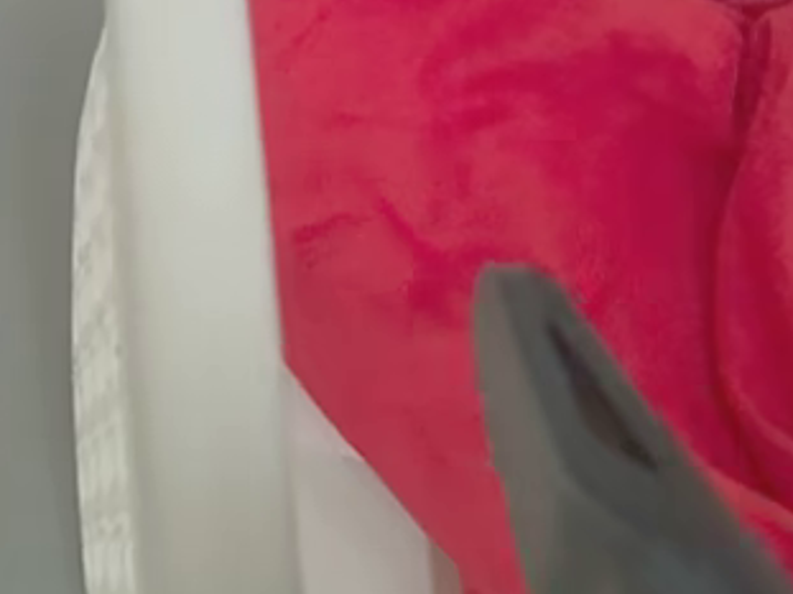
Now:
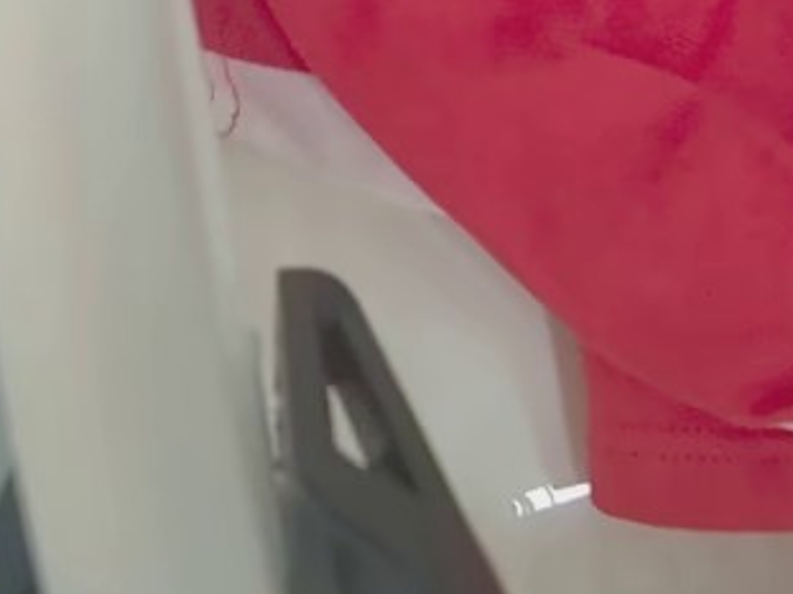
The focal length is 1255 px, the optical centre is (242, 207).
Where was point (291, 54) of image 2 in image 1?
hidden
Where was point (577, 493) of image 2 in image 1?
out of view
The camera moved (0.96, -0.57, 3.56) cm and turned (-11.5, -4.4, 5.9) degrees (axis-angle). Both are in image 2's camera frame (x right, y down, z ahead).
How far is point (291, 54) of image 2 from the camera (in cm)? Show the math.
In image 1: hidden, so can't triangulate
Depth by eye ≈ 20.7 cm
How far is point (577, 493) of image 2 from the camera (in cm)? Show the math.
In image 1: out of view, so can't triangulate
Depth by eye ≈ 22.3 cm
